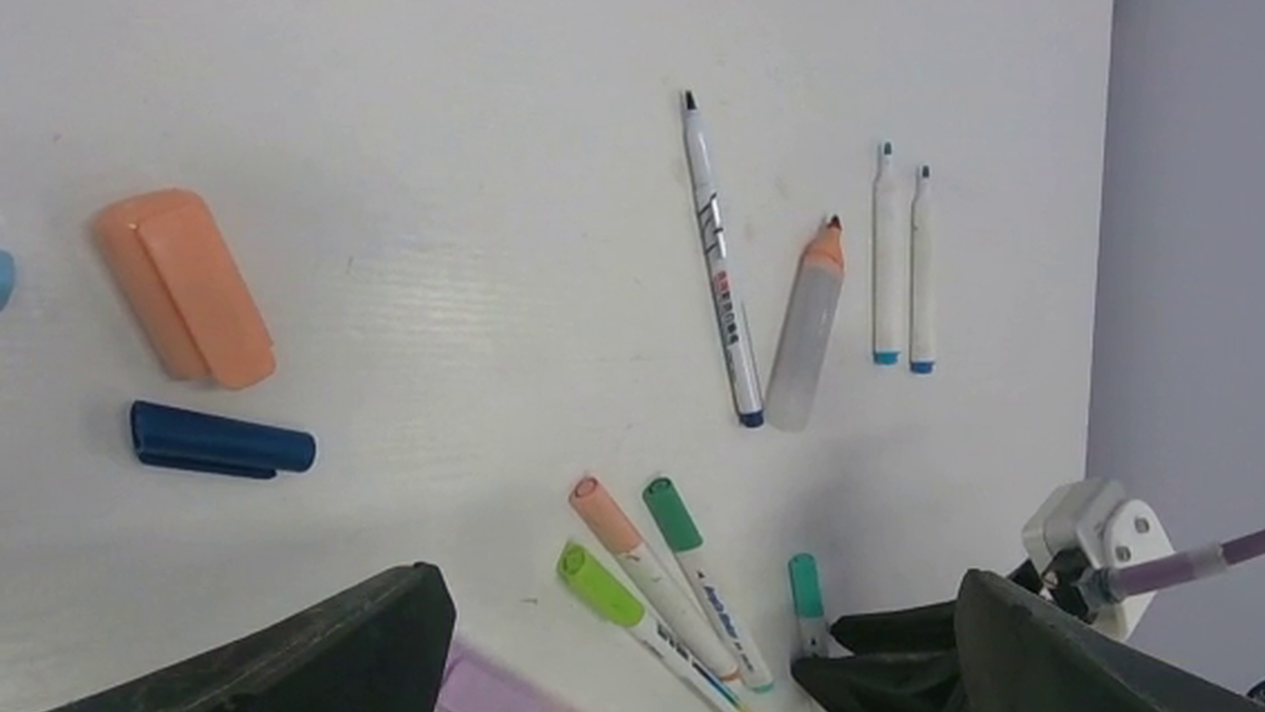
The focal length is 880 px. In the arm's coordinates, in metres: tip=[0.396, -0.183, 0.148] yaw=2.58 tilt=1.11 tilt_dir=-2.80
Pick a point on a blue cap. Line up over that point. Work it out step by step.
Blue cap: at (182, 439)
Spot straight below the gripper: (314, 507)
Error right in the image ≈ -0.035 m
Error up in the image ≈ 0.020 m
Image right, in the arm's axes = (cos(yaw), sin(yaw)) = (cos(2.58), sin(2.58)) = (-0.846, 0.533)
Image up, in the arm's axes = (-sin(yaw), cos(yaw)) = (-0.533, -0.846)
Move = error right * image right + error up * image up = -0.035 * (-0.846, 0.533) + 0.020 * (-0.533, -0.846) = (0.019, -0.036) m
New position = tip + move = (0.396, -0.183) + (0.019, -0.036) = (0.415, -0.219) m
Distance to move = sqrt(0.019^2 + (-0.036)^2) = 0.041 m
Lined up already (within 0.02 m)? 0.041 >= 0.02, so no
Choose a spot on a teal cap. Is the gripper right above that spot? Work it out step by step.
Teal cap: at (663, 502)
Spot straight below the gripper: (314, 507)
Error right in the image ≈ 0.133 m
Error up in the image ≈ -0.010 m
Image right, in the arm's axes = (cos(yaw), sin(yaw)) = (cos(2.58), sin(2.58)) = (-0.846, 0.533)
Image up, in the arm's axes = (-sin(yaw), cos(yaw)) = (-0.533, -0.846)
Move = error right * image right + error up * image up = 0.133 * (-0.846, 0.533) + (-0.010) * (-0.533, -0.846) = (-0.107, 0.079) m
New position = tip + move = (0.396, -0.183) + (-0.107, 0.079) = (0.289, -0.104) m
Distance to move = sqrt((-0.107)^2 + 0.079^2) = 0.133 m
Lined up (within 0.02 m)? 0.133 >= 0.02, so no
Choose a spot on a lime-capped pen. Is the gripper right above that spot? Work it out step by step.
Lime-capped pen: at (585, 574)
Spot straight below the gripper: (314, 507)
Error right in the image ≈ 0.091 m
Error up in the image ≈ -0.032 m
Image right, in the arm's axes = (cos(yaw), sin(yaw)) = (cos(2.58), sin(2.58)) = (-0.846, 0.533)
Image up, in the arm's axes = (-sin(yaw), cos(yaw)) = (-0.533, -0.846)
Move = error right * image right + error up * image up = 0.091 * (-0.846, 0.533) + (-0.032) * (-0.533, -0.846) = (-0.060, 0.076) m
New position = tip + move = (0.396, -0.183) + (-0.060, 0.076) = (0.336, -0.107) m
Distance to move = sqrt((-0.060)^2 + 0.076^2) = 0.097 m
Lined up (within 0.02 m)? 0.097 >= 0.02, so no
